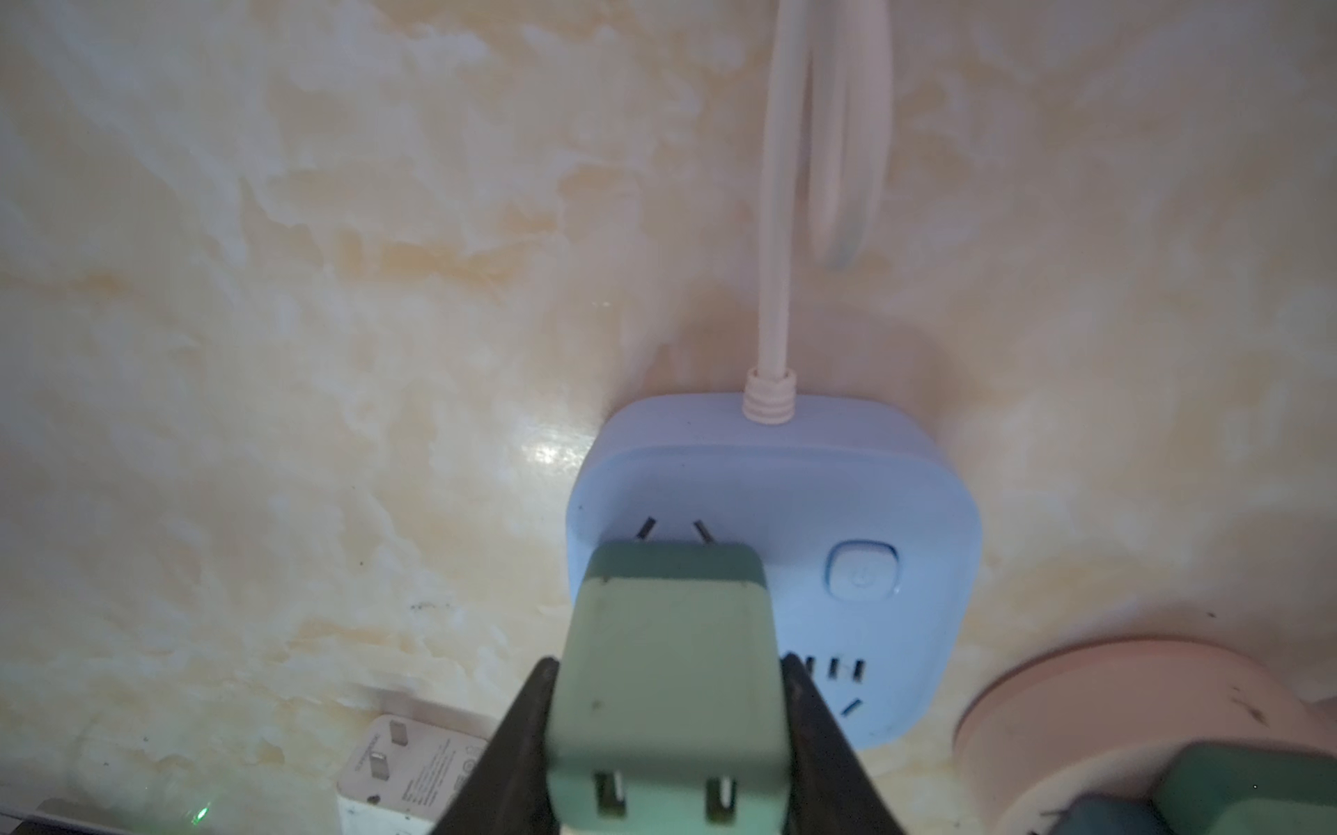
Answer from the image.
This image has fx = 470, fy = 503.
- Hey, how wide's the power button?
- 0.7 inches.
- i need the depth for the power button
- 4.3 inches.
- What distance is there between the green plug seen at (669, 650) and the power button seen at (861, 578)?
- 2.0 inches.
